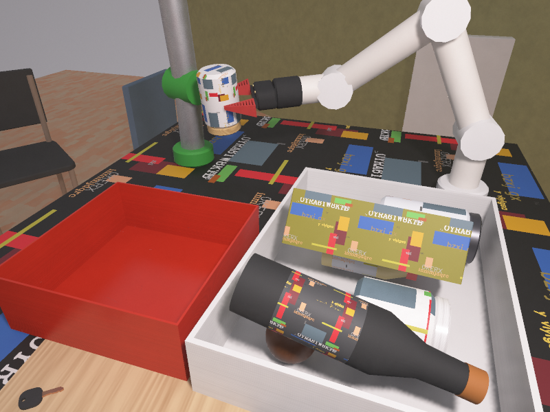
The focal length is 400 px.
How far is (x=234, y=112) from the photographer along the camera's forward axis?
28.10 inches

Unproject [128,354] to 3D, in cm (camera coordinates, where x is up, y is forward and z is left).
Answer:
(-15.9, 42.6, 15.7)

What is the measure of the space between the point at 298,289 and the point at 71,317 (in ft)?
0.82

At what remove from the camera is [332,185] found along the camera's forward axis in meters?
0.69

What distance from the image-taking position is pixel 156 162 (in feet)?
2.91

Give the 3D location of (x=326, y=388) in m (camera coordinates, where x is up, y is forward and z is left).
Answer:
(-0.153, 0.333, -0.043)

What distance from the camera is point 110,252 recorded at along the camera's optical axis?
59.9 cm

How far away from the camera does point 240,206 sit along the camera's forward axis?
572mm

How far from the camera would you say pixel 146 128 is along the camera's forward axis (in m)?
2.32

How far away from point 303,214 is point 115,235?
0.32m

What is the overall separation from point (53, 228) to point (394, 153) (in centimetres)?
72.5

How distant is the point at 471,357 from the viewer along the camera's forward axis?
443 mm

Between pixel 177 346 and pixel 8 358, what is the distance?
208 mm

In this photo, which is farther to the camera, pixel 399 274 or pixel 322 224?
pixel 399 274

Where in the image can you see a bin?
[128,271]

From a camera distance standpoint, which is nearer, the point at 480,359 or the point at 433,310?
the point at 433,310

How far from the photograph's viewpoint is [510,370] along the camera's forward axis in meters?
0.39

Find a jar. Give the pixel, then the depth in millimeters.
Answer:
(218, 96), 707 millimeters

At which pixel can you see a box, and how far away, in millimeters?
(379, 234), 466 millimeters

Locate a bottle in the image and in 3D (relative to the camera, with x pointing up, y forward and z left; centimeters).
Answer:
(347,329), at (-10.6, 34.2, -6.2)

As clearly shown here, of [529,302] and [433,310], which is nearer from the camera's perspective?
[433,310]
